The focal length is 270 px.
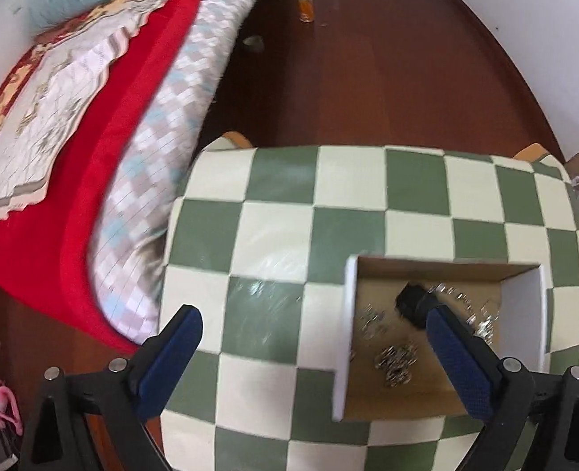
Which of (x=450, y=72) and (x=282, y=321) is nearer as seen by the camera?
(x=282, y=321)

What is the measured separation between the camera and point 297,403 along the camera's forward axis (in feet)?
0.715

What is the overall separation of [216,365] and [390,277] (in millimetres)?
184

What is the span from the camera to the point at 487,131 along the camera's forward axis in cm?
77.5

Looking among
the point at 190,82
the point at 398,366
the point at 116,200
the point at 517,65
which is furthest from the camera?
the point at 517,65

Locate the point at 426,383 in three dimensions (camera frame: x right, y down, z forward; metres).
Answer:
(0.125, 0.142, 0.206)

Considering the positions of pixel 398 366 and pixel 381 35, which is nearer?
pixel 398 366

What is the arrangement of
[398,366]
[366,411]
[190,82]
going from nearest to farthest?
[366,411]
[398,366]
[190,82]

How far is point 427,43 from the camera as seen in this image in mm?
956

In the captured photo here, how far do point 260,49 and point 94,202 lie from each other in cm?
108.3

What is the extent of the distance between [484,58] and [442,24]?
336mm

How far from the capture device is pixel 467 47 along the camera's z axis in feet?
3.073

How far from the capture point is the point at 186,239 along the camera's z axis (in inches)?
11.07

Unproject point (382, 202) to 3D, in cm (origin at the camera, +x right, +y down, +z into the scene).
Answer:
(9.4, -3.3, 26.7)

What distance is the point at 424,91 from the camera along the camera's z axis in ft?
2.800

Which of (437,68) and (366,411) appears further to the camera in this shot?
(437,68)

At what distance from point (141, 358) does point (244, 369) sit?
180 millimetres

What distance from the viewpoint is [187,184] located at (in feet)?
0.997

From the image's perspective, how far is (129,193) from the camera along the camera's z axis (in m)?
0.293

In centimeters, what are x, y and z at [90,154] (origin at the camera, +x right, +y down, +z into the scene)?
(-26.9, -10.3, 28.2)

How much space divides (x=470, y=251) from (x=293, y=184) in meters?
0.202

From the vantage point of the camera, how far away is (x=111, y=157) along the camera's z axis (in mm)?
286

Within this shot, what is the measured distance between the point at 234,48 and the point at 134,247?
3.816 feet
